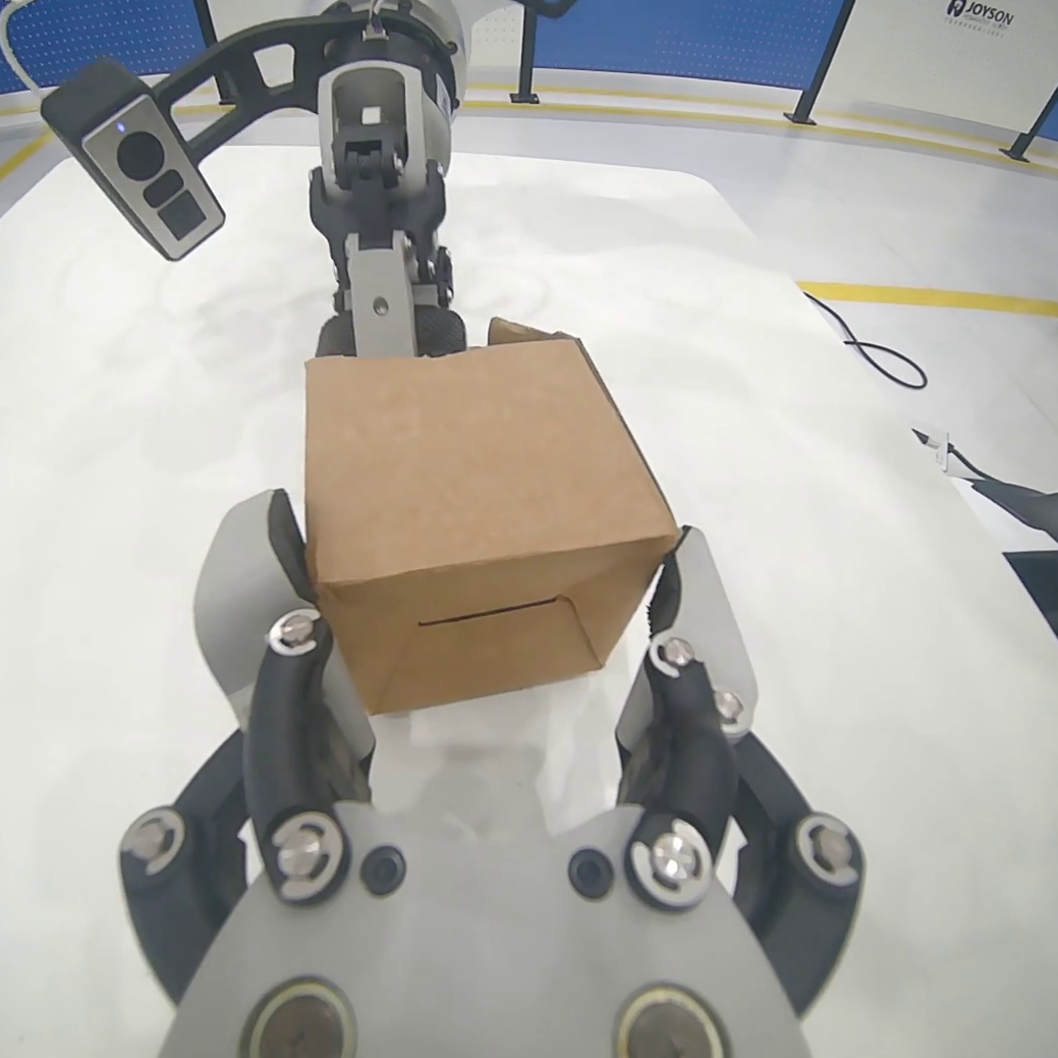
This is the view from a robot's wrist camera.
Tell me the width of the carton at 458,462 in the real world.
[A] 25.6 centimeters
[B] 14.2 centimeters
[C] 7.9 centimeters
C
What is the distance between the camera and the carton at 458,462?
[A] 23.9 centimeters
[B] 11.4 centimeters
B
